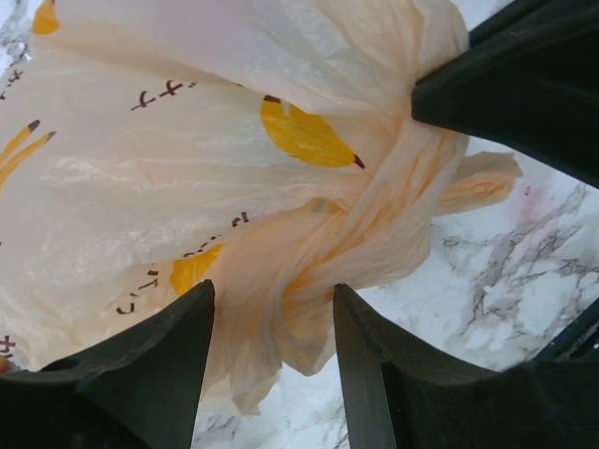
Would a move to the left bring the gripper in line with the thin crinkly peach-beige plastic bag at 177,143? yep
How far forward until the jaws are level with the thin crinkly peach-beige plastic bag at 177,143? 0.042 meters
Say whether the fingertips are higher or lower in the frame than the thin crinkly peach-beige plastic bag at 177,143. lower
